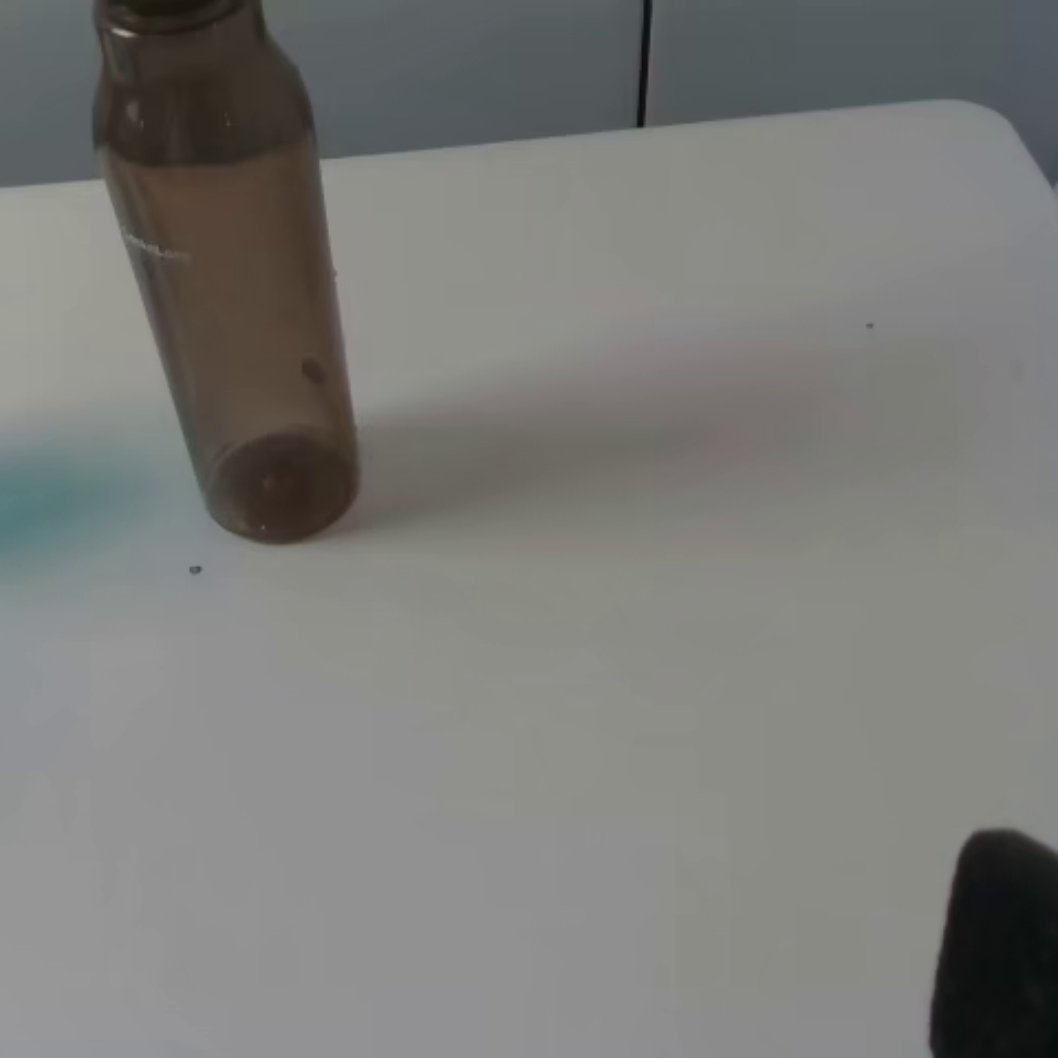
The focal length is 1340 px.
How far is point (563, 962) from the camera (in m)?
0.379
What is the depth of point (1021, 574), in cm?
45.7
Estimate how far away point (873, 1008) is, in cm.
36.6
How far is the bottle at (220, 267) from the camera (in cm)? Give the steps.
Physical size ≈ 5.8 cm
Edges: (138, 279), (328, 252)
Size in the image = √((328 - 138)² + (279 - 252)²) = 192 px
Depth = focal length · physical size / size in the image = 1340 · 5.8 / 192 = 40.5 cm
